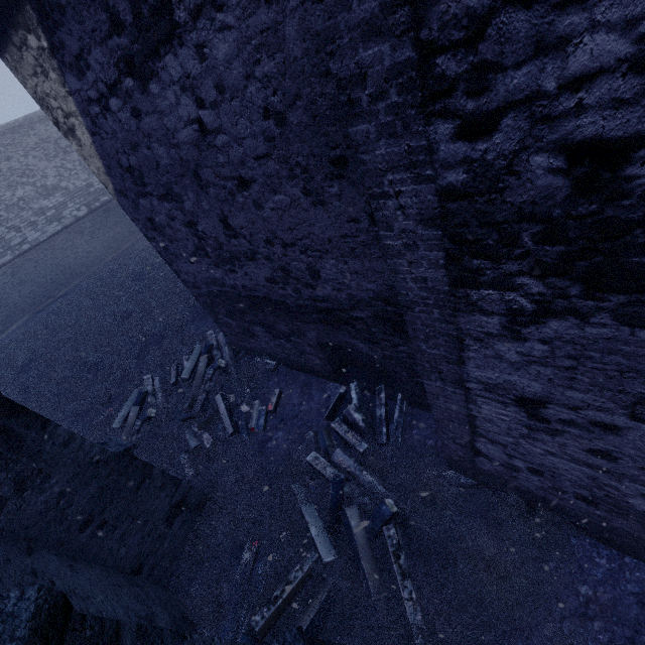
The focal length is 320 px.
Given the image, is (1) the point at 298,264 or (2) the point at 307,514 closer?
(1) the point at 298,264

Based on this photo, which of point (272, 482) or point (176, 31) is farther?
point (272, 482)

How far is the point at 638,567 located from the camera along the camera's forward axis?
343 cm

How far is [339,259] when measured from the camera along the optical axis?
151 inches

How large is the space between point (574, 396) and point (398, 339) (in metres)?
2.24

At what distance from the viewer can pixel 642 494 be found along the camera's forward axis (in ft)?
8.73

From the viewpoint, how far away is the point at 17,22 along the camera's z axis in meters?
3.93

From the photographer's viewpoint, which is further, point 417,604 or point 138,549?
point 138,549

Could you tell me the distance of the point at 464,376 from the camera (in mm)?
2885

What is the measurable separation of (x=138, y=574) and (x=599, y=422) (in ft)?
18.7

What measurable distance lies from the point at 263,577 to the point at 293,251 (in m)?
4.48

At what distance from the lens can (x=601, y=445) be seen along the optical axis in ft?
8.30

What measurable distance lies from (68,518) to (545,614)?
5.34m

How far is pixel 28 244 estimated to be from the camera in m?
19.3

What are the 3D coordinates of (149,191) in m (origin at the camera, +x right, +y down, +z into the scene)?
(-2.75, -2.08, 5.13)

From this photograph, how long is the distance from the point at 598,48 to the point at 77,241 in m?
26.6

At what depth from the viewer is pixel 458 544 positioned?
3.94 metres

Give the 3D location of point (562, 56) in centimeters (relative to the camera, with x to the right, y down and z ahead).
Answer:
(88, -98, 118)

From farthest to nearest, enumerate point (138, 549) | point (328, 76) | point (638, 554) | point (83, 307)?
1. point (83, 307)
2. point (138, 549)
3. point (638, 554)
4. point (328, 76)

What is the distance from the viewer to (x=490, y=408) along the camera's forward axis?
301 centimetres

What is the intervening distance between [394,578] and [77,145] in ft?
26.1

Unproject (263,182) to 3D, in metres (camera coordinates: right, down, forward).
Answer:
(-0.65, -1.54, 3.55)

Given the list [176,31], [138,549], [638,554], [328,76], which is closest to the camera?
[328,76]
